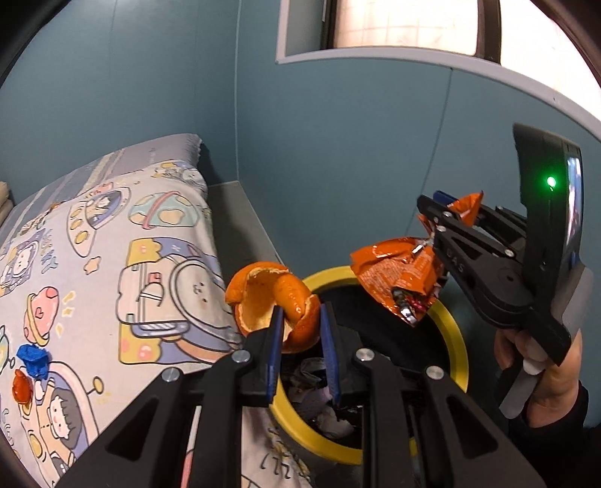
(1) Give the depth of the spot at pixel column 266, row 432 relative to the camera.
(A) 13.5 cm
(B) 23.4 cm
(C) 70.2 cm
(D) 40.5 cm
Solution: B
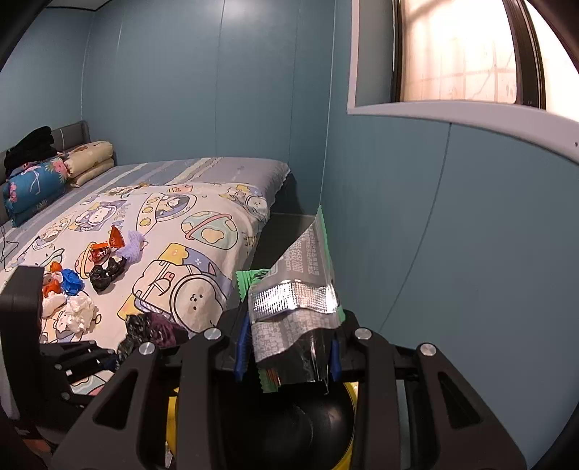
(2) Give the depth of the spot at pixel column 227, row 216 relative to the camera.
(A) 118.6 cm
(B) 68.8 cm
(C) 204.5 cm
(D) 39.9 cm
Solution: B
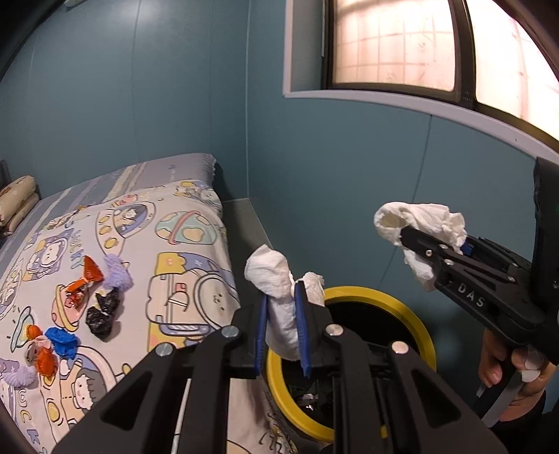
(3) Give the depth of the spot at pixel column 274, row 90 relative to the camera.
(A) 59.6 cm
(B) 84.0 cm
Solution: B
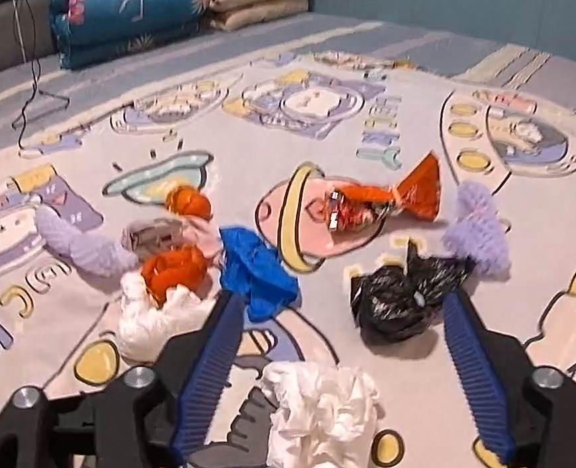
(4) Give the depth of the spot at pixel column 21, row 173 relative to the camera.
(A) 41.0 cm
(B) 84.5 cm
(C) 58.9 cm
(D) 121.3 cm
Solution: C
